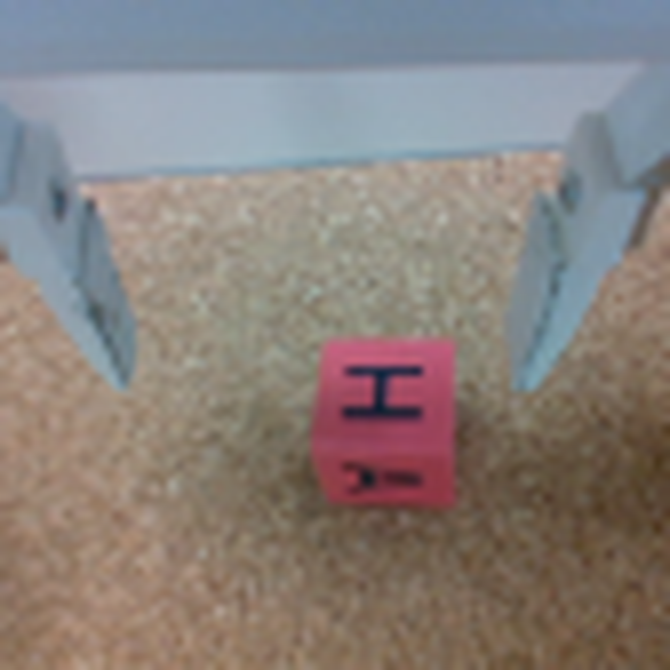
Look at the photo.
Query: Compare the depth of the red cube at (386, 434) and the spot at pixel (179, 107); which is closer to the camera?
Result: the red cube at (386, 434)
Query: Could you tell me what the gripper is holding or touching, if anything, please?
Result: Nothing at all
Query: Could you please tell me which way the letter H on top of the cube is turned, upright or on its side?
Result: The letter H is turned on its side.
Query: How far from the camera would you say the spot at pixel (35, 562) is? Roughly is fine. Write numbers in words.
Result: twenty-four centimetres
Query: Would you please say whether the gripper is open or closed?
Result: The gripper is open.
